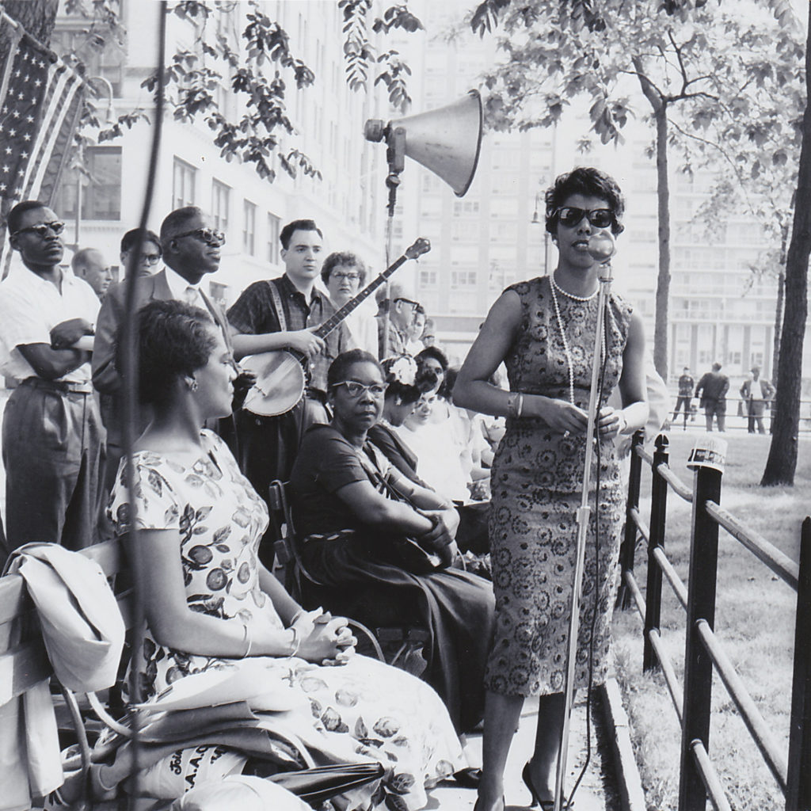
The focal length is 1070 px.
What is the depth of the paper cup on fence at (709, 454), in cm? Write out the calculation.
Opposite edges: (690, 450), (726, 455)
True size across the line of sight ≈ 8.9 cm
Size in pixels = √((726 - 690)² + (455 - 450)²) = 36 px
Depth = focal length · true size / size in pixels = 1070 · 8.9 / 36 = 264.5 cm
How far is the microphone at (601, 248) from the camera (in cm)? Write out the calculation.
Opposite edges: (602, 230), (602, 264)
True size across the line of sight ≈ 8.8 cm
Size in pixels = 264 - 230 = 34 px
Depth = focal length · true size / size in pixels = 1070 · 8.8 / 34 = 276.9 cm
